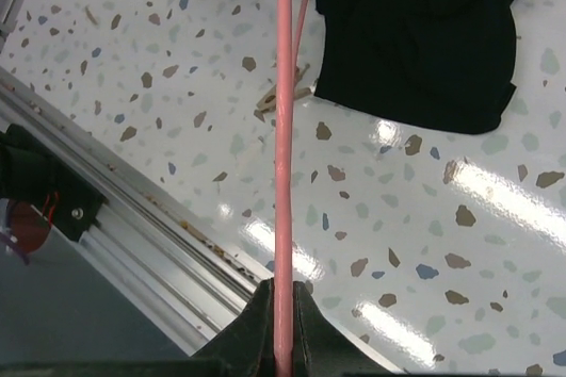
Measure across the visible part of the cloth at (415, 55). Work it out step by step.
Actual size ≈ 16.4 cm
Edges: (324, 55), (515, 55)
Size in pixels = 515 - 324 = 191 px
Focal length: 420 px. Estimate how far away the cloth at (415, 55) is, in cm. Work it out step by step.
Depth = focal length · actual size / size in pixels = 420 · 16.4 / 191 = 36.1 cm
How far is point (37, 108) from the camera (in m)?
0.565
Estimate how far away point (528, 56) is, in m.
0.343
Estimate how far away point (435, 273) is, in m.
0.362
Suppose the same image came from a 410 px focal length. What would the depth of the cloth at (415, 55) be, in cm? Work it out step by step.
Depth = focal length · actual size / size in pixels = 410 · 16.4 / 191 = 35.2 cm
